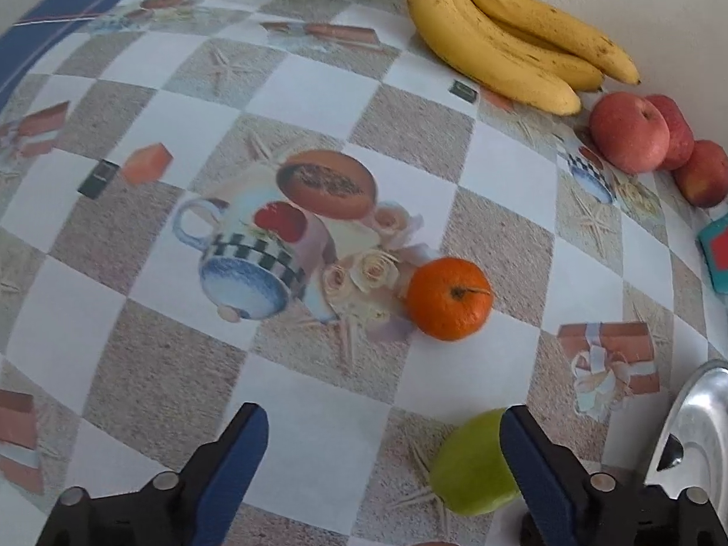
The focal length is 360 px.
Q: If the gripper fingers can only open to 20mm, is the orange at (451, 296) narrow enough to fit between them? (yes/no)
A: No
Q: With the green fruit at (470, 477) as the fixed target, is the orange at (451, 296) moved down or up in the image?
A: down
